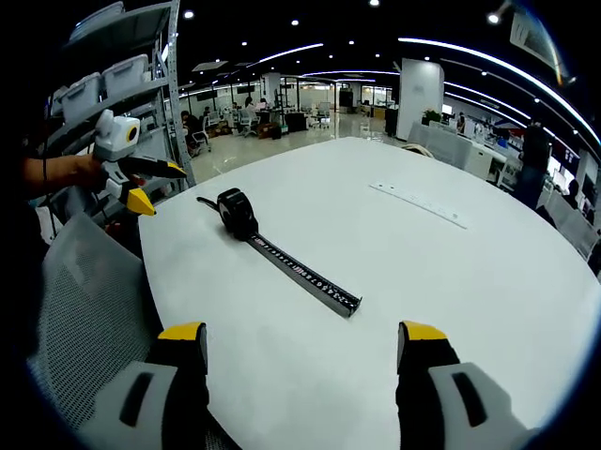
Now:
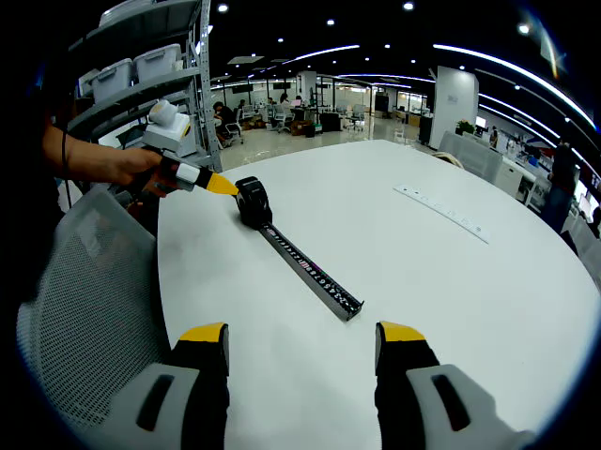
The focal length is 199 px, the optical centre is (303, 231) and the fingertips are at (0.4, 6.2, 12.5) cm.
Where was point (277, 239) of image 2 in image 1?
[267, 248]
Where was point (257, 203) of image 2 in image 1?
[243, 215]
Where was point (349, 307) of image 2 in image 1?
[349, 304]
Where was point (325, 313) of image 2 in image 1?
[324, 312]
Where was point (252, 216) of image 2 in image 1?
[238, 227]
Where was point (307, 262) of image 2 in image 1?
[301, 268]
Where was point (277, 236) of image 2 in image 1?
[266, 245]
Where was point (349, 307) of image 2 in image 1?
[349, 304]
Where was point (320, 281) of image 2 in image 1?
[317, 284]
